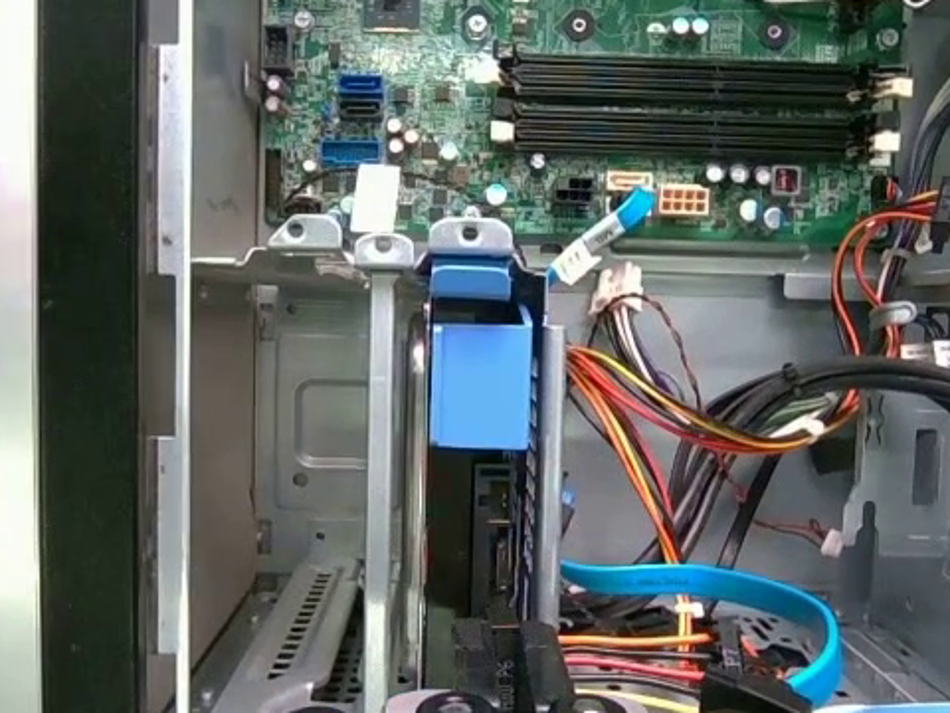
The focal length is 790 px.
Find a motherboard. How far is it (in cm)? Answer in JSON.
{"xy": [555, 40], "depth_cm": 30.2}
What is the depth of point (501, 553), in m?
0.173
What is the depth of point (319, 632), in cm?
24.8
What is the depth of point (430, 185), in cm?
30.5
